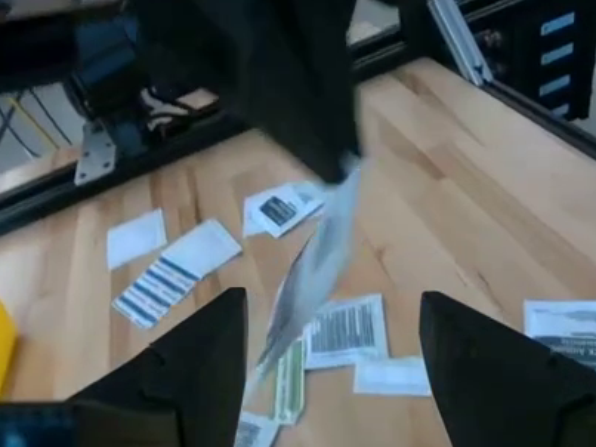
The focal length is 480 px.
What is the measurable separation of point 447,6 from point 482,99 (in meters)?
0.12

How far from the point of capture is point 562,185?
35.8cm

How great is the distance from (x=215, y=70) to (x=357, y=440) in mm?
213

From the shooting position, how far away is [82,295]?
16.93 inches

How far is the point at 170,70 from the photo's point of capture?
0.15 m

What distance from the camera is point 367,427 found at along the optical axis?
267mm

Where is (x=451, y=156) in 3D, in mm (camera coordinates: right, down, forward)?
(135, -59, 423)

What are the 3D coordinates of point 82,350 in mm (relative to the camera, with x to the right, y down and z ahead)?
(-172, 101, 378)

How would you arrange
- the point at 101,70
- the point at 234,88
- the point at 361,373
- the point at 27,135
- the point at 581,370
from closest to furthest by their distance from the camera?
the point at 581,370 → the point at 234,88 → the point at 361,373 → the point at 101,70 → the point at 27,135

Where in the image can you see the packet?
(312, 276)

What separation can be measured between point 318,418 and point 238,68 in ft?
0.72

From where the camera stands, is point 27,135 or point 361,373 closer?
point 361,373

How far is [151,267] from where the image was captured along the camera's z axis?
43.1 cm

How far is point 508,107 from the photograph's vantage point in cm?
45.3

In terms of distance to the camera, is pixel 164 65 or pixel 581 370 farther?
pixel 164 65

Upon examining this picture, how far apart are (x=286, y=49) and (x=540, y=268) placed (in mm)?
258

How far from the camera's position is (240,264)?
0.40m

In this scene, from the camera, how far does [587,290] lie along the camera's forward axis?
0.947 ft
